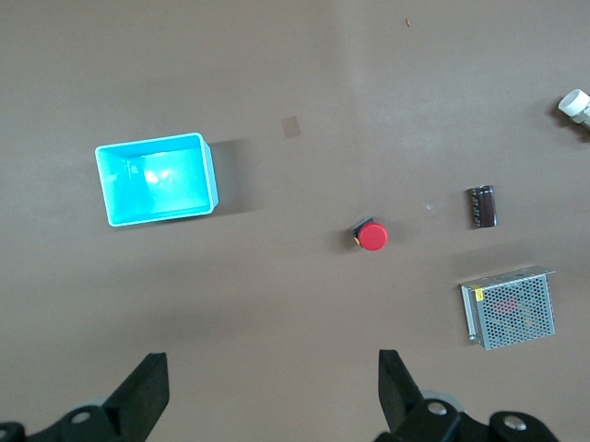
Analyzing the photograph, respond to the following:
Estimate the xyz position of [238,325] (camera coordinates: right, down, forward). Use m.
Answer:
(-0.095, 0.160, 0.569)

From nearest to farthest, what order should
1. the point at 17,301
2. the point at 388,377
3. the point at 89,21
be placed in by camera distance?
the point at 388,377
the point at 89,21
the point at 17,301

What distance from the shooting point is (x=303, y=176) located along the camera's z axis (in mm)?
546

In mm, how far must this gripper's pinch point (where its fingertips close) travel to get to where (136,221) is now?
389

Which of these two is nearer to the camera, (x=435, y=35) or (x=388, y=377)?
(x=388, y=377)

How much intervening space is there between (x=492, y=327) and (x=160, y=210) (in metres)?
0.535

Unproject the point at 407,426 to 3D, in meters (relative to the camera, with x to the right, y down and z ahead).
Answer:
(0.030, 0.055, 0.096)

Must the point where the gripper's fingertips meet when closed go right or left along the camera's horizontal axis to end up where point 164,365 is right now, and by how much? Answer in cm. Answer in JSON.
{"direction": "left", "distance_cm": 4.5}

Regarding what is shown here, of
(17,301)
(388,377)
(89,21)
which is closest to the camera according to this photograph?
(388,377)

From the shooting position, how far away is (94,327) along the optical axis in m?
0.567

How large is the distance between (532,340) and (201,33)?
0.706 metres

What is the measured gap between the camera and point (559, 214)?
0.555 metres

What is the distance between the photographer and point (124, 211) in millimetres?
512

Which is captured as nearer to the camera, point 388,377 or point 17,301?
point 388,377

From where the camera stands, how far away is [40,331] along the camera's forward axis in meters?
0.567

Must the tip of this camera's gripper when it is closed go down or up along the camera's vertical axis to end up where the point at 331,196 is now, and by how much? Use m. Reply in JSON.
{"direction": "up", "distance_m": 0.106}

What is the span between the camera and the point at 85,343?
22.43 inches

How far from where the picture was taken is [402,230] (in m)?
0.556

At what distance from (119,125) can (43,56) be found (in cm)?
14.6

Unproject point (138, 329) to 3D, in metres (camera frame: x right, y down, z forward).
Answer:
(-0.254, 0.167, 0.568)

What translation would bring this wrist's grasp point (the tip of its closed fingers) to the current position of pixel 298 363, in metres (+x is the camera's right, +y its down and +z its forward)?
(0.011, 0.162, 0.412)

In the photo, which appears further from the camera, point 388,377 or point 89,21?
point 89,21

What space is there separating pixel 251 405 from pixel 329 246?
0.293m

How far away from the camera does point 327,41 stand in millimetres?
526

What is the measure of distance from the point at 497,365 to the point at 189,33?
709 millimetres

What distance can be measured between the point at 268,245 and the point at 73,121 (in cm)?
34.9

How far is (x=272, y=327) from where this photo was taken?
1.870 feet
